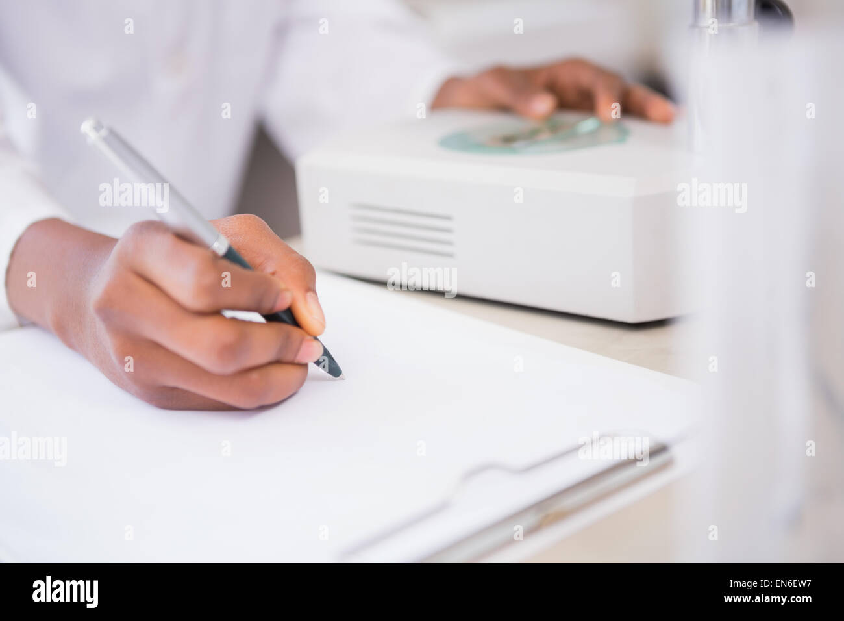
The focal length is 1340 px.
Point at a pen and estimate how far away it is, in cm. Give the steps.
Pixel: (183, 216)
Edge pixels: (84, 120), (343, 376)
Span in the image = √((343 − 84)² + (376 − 120)²) = 364 px
Actual span ≈ 12.5 cm
Depth = focal length × actual span ÷ span in the image = 1340 × 12.5 ÷ 364 = 46.0 cm
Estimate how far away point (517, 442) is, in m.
0.453
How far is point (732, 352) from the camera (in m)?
0.332
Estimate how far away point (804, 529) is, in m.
0.344
